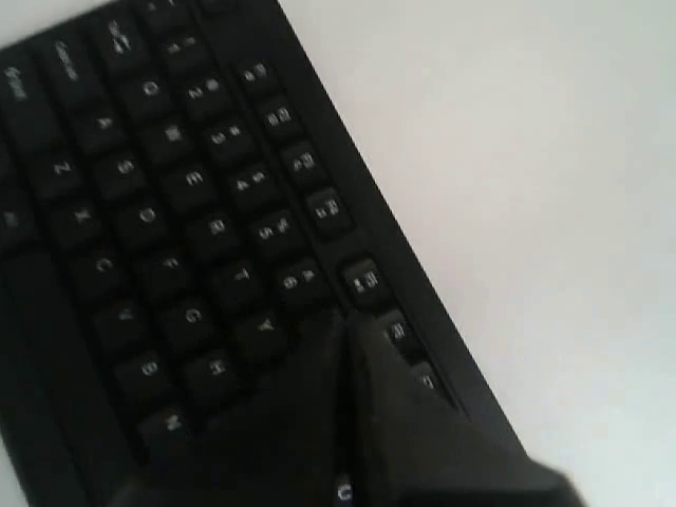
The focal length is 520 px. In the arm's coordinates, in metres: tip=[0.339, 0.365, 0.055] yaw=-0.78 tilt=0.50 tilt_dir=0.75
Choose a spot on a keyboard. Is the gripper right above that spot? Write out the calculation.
Keyboard: pixel (160, 211)
Where the gripper would land: (335, 357)
Gap right in the picture: about -0.059 m
Gap up in the picture: about 0.047 m
Picture right, in the arm's axes = (cos(yaw), sin(yaw)) = (cos(-0.78), sin(-0.78)) = (0.711, -0.703)
Picture up, in the arm's axes = (-sin(yaw), cos(yaw)) = (0.703, 0.711)
Move = gap right * picture right + gap up * picture up = -0.059 * (0.711, -0.703) + 0.047 * (0.703, 0.711) = (-0.009, 0.075) m
Target = tip + move = (0.339, 0.365) + (-0.009, 0.075) = (0.330, 0.440) m
Distance to move = sqrt((-0.009)^2 + 0.075^2) = 0.076 m
Lined up (within 0.02 m)? 0.076 >= 0.02, so no
